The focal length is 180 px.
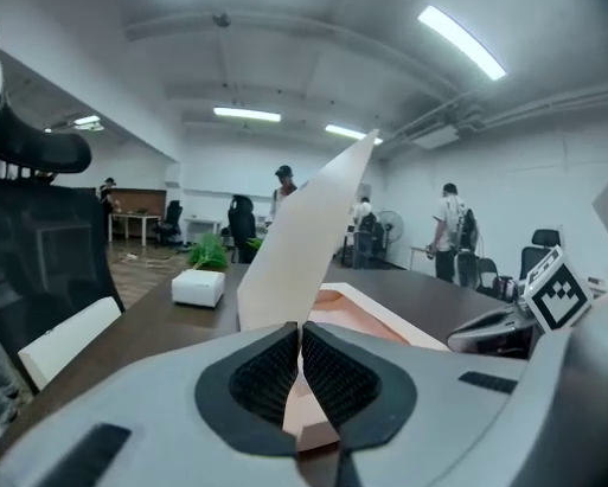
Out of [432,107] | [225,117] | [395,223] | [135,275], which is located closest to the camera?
[135,275]

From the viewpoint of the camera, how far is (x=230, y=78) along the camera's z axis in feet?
7.57

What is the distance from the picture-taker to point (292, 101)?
2899 millimetres

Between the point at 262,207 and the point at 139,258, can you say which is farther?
the point at 262,207

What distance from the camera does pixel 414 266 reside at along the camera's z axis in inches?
143.10

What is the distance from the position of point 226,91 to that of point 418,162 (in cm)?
446.3

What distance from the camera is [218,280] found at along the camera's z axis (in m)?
0.38

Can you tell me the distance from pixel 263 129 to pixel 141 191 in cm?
366.1

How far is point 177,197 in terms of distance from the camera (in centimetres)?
392.1

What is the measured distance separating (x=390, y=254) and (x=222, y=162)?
16.380ft

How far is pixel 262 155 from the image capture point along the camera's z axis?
4162mm

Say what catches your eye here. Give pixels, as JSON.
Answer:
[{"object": "cover", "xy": [312, 232]}]

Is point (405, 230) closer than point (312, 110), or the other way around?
point (312, 110)

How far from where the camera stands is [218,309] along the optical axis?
13.91 inches

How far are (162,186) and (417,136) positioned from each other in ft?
19.58

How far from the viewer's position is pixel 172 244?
388.0cm

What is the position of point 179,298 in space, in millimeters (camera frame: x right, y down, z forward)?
(-259, 118, 322)

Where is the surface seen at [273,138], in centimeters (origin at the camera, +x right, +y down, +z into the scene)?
(-77.1, -270.1, 411.4)
